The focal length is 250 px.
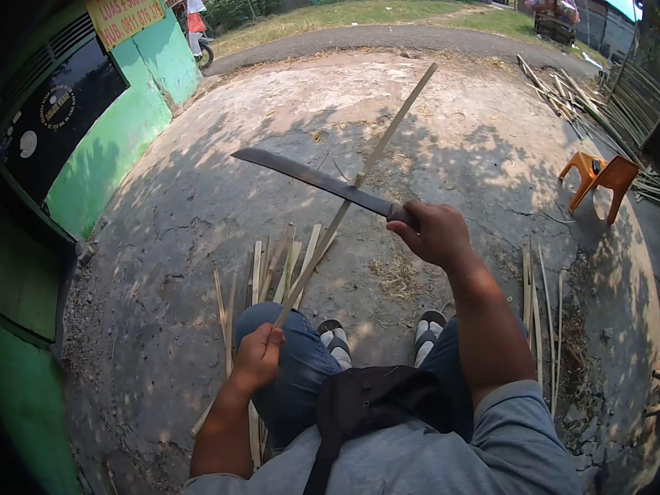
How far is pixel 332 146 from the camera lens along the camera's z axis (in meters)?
1.219

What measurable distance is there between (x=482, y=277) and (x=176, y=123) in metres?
2.471

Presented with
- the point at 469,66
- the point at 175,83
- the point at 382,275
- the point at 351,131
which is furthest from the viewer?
the point at 175,83

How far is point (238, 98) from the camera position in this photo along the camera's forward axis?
1.772 meters

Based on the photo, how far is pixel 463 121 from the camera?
1.200 metres

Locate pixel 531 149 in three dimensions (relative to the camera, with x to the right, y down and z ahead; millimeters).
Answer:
(1110, -569, 1012)

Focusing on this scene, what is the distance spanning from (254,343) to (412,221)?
304 millimetres

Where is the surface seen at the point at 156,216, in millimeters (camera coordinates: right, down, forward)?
(-949, -167, 1134)

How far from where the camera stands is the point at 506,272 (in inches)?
30.96

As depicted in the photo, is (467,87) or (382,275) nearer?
(382,275)

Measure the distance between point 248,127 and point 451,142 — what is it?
1.227 m

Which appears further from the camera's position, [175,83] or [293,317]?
[175,83]

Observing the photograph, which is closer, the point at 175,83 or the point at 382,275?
the point at 382,275

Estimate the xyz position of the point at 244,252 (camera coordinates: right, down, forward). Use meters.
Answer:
(-0.340, 0.017, 0.970)

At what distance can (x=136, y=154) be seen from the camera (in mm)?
1504

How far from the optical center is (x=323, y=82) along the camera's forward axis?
5.552 ft

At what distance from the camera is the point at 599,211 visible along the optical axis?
0.734 meters

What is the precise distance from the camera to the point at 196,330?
837 millimetres

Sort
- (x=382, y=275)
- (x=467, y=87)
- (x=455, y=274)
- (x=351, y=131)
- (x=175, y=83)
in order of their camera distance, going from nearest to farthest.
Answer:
(x=455, y=274), (x=382, y=275), (x=351, y=131), (x=467, y=87), (x=175, y=83)

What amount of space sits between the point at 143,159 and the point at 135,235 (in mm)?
823

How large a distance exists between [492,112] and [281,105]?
143.4cm

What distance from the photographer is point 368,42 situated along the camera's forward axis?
1.972 m

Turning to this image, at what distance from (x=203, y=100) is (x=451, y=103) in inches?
86.94
